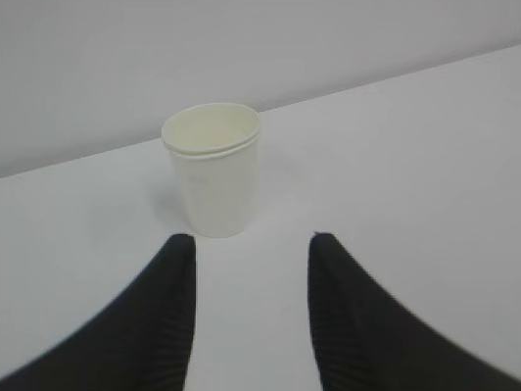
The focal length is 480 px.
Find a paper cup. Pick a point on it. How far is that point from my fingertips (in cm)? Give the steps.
Where the fingertips would meet: pixel (252, 269), depth ≈ 12.0 cm
Paper cup: pixel (214, 169), depth ≈ 33.1 cm
Ahead = object depth - fingertip depth = 33.1 - 12.0 = 21.1 cm
Right of the fingertips ≈ -2.2 cm
Down from the fingertips ≈ -1.4 cm
Straight-line distance = √(ahead² + right² + down²) = √(21.1² + (-2.2)² + (-1.4)²) = 21.3 cm
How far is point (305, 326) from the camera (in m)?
0.29
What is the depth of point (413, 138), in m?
0.48
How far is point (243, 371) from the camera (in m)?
0.27
